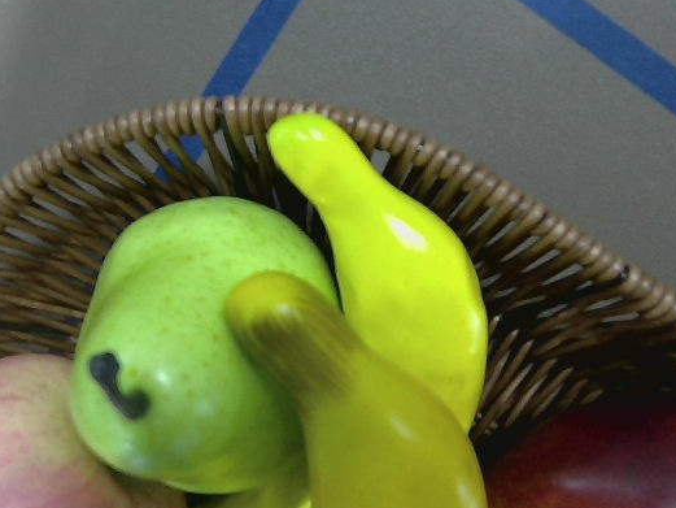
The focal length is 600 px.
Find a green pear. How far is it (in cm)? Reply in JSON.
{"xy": [171, 404], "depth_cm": 10.9}
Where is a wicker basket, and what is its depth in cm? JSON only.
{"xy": [587, 328], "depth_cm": 16.3}
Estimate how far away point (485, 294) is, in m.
0.175
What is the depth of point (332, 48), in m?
0.179
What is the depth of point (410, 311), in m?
0.136
